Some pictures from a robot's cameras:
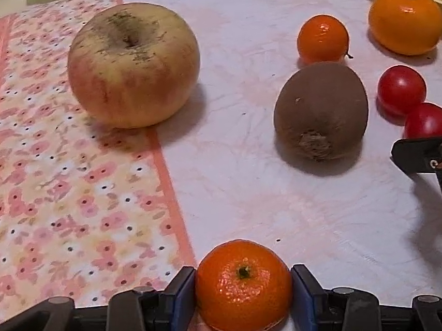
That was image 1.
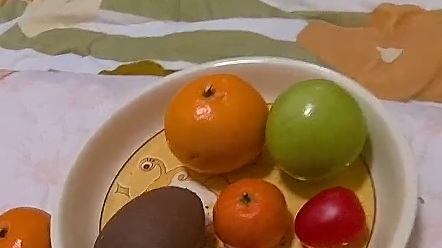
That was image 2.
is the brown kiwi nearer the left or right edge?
left
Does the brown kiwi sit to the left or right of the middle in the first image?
right
